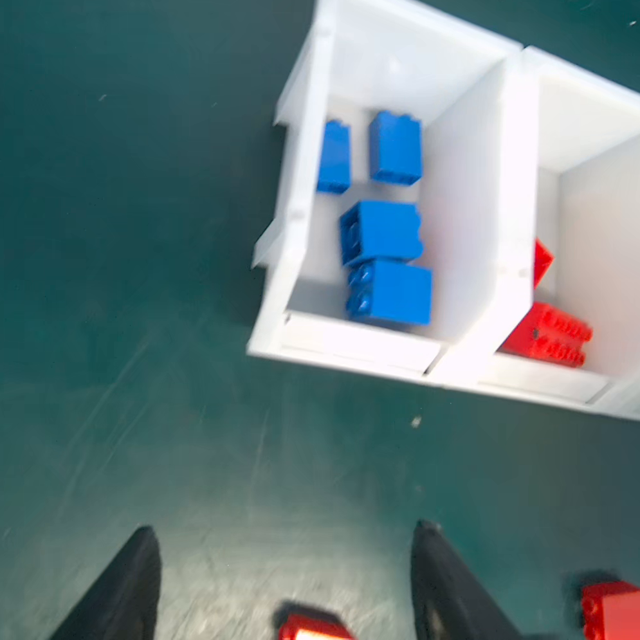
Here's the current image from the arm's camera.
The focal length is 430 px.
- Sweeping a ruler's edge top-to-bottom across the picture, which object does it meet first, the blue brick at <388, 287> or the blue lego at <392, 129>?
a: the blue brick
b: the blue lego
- b
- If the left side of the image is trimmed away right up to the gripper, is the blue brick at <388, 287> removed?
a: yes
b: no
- b
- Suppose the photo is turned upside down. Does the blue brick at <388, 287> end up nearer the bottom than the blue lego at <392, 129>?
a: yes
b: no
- b
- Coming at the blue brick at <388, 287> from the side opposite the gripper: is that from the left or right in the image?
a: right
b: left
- a
